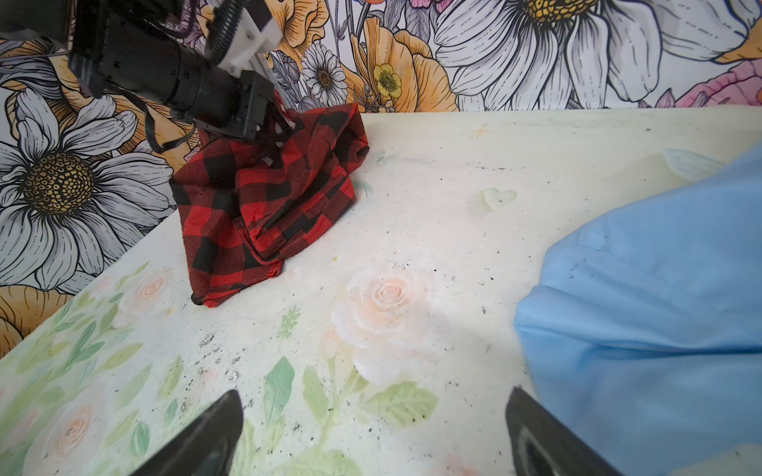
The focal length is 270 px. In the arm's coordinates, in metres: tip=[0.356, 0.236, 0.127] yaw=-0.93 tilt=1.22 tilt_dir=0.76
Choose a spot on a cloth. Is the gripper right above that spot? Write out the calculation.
Cloth: pixel (258, 210)
Where the gripper would land: (429, 451)
Gap right in the picture ≈ -0.163 m
Gap up in the picture ≈ 0.225 m
Picture right, in the arm's axes = (cos(yaw), sin(yaw)) = (cos(-0.93), sin(-0.93)) = (0.598, -0.802)
Picture up, in the arm's axes = (-sin(yaw), cos(yaw)) = (0.802, 0.598)
Move = gap right × picture right + gap up × picture up = -0.163 × (0.598, -0.802) + 0.225 × (0.802, 0.598) = (0.083, 0.265) m
Target = tip + move = (0.356, 0.236) + (0.083, 0.265) = (0.439, 0.501) m
Distance to move = √(0.083² + 0.265²) = 0.278 m
Lined up (within 0.02 m)? 0.278 ≥ 0.02, so no
